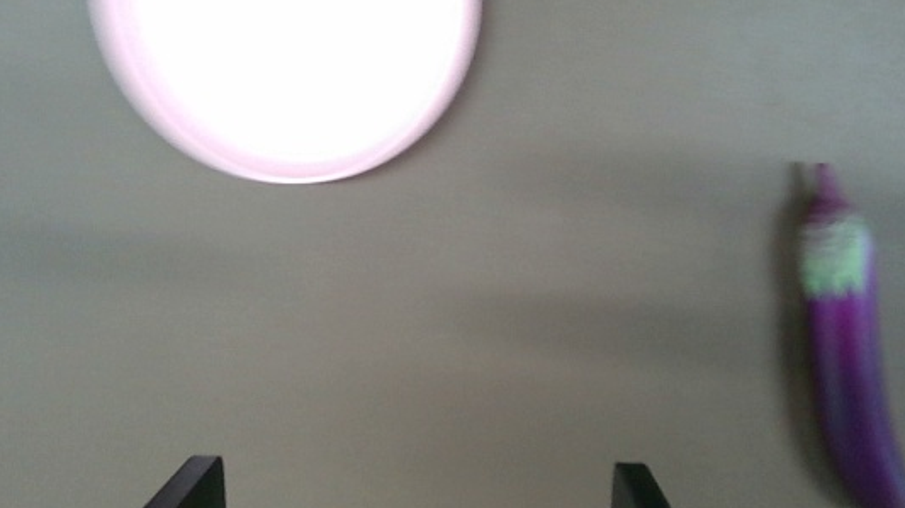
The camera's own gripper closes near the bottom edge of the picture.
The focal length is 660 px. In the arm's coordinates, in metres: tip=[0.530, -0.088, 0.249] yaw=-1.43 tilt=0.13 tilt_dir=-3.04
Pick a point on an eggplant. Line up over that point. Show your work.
Eggplant: at (837, 269)
Going straight down, the gripper lands at: (445, 268)
Gap right in the picture ≈ 0.224 m
Gap up in the picture ≈ 0.003 m
Picture right, in the arm's axes = (cos(yaw), sin(yaw)) = (cos(-1.43), sin(-1.43)) = (0.140, -0.990)
Picture up, in the arm's axes = (-sin(yaw), cos(yaw)) = (0.990, 0.140)
Move = gap right × picture right + gap up × picture up = 0.224 × (0.140, -0.990) + 0.003 × (0.990, 0.140) = (0.034, -0.221) m
Goal = tip + move = (0.530, -0.088) + (0.034, -0.221) = (0.564, -0.309) m
Distance to move = √(0.034² + (-0.221)²) = 0.224 m
Already lined up (within 0.02 m)? 0.224 ≥ 0.02, so no
